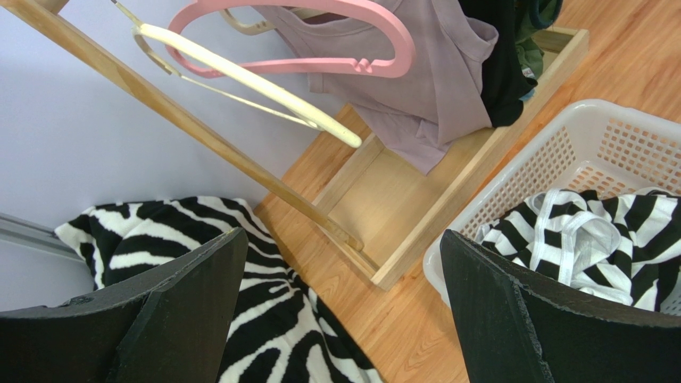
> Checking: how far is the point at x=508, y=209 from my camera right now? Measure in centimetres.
52.4 cm
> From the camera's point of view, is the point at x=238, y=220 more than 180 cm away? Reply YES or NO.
NO
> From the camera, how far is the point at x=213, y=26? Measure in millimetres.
631 mm
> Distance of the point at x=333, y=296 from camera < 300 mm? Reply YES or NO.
NO
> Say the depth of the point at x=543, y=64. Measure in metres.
0.641 m
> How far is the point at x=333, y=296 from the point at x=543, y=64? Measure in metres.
0.591 m
